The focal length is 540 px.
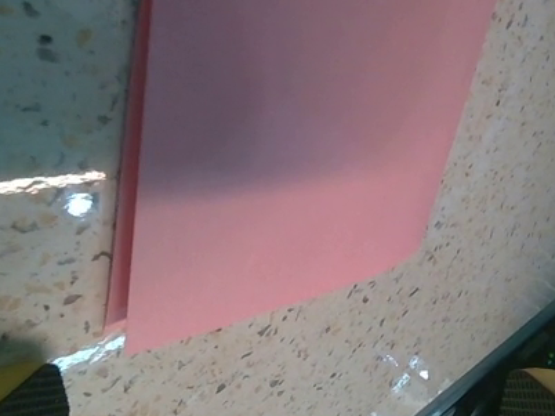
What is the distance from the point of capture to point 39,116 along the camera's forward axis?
7.2cm

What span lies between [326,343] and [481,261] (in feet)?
0.339

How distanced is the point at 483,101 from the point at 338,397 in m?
0.112

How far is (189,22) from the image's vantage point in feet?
0.267

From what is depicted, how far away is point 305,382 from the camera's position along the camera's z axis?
16.9 centimetres

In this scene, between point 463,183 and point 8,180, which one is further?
point 463,183

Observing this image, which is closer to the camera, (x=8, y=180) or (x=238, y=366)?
(x=8, y=180)

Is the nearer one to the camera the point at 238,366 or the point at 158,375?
the point at 158,375

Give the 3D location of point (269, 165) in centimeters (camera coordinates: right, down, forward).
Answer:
(-0.2, -0.9, 11.0)

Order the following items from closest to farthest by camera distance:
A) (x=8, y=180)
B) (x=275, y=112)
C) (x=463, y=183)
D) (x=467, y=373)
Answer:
(x=8, y=180), (x=275, y=112), (x=463, y=183), (x=467, y=373)

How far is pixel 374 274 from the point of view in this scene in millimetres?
167

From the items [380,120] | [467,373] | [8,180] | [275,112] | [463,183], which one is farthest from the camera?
[467,373]

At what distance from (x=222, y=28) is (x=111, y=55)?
0.020m

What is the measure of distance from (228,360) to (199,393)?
10 mm

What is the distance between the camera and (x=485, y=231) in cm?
22.0

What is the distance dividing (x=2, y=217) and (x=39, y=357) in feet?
0.095

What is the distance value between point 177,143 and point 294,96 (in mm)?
27

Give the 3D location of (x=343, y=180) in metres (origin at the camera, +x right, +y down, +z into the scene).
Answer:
(0.016, -0.007, 0.130)

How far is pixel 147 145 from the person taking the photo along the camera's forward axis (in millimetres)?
87

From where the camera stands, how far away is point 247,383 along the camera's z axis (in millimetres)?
145

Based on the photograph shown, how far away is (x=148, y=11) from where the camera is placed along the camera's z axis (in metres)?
0.076

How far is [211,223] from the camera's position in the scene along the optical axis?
0.106m

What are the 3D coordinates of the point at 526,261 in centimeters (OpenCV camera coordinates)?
(13.5, 2.9, 29.1)
